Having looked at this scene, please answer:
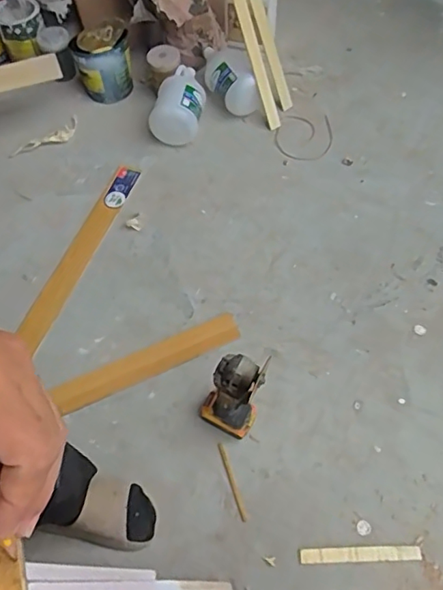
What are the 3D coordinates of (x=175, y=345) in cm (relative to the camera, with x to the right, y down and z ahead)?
(-11.7, 12.3, 133.6)

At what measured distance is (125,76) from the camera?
5.670ft

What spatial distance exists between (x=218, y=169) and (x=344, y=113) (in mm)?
479

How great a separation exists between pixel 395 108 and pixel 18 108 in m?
1.304

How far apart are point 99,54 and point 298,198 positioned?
77.5 centimetres

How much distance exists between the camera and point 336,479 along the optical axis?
3.891ft

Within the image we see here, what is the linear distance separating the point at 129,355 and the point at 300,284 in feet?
1.577

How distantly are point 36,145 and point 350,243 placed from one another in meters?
1.060

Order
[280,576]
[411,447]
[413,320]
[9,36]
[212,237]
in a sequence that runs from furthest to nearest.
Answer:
[9,36], [212,237], [413,320], [411,447], [280,576]

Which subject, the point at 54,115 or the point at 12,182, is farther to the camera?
the point at 54,115

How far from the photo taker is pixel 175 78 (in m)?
1.659

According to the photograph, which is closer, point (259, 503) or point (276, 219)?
point (259, 503)

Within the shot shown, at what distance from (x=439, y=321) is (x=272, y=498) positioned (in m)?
0.602

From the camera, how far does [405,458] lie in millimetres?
1198

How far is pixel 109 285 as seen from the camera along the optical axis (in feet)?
4.678

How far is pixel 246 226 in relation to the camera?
4.923ft

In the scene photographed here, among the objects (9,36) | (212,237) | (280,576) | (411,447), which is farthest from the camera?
(9,36)

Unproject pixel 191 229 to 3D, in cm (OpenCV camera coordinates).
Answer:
(-8.8, -19.3, 152.9)

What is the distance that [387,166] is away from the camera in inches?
63.61

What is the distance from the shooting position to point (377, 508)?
1.149 metres

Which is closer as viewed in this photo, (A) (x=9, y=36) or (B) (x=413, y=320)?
(B) (x=413, y=320)

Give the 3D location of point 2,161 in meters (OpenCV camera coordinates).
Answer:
(-0.716, -0.439, 1.688)

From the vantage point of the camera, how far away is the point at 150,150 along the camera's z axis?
1721 millimetres
